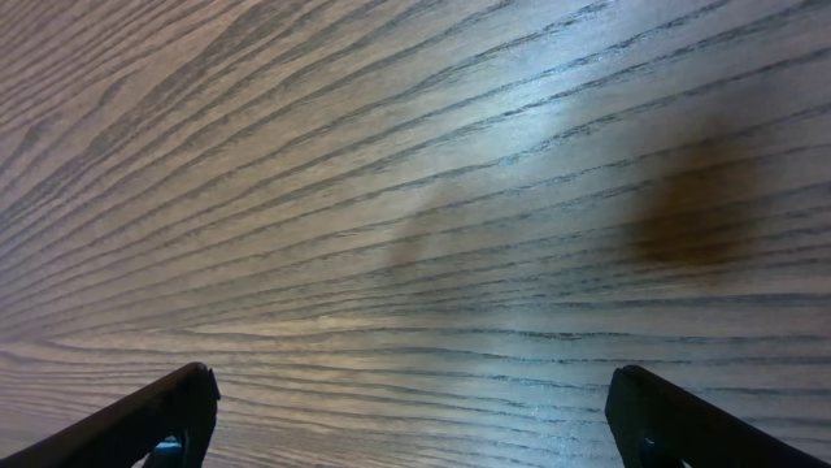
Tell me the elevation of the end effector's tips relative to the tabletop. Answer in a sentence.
I'd estimate 55 mm.

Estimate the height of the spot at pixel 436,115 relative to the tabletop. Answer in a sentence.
It's 0 mm up.

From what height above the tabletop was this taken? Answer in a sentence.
It's 131 mm up.

